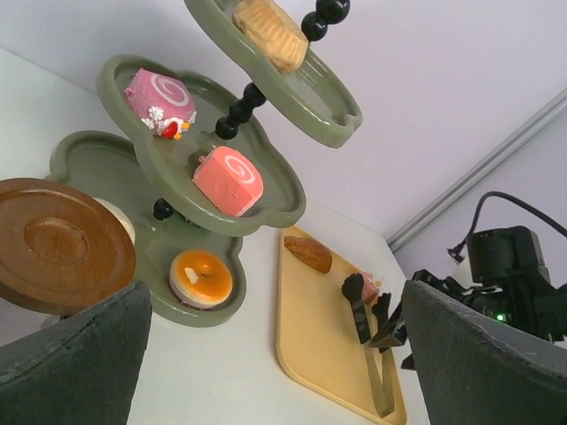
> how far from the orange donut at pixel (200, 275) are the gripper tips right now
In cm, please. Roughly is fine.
32 cm
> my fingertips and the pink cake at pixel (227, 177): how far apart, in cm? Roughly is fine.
24 cm
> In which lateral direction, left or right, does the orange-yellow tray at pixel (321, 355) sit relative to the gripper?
Right
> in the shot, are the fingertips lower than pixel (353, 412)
No
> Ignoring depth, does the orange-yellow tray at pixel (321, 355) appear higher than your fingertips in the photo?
No
